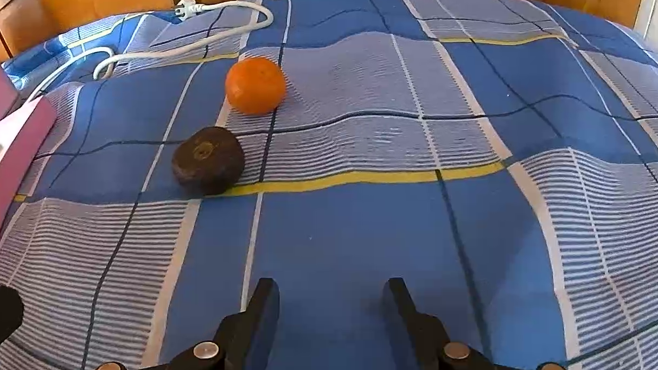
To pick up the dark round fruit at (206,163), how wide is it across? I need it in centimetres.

3.7

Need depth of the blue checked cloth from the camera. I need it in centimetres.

16.5

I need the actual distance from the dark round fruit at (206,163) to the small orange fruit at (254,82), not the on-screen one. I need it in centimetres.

6.5

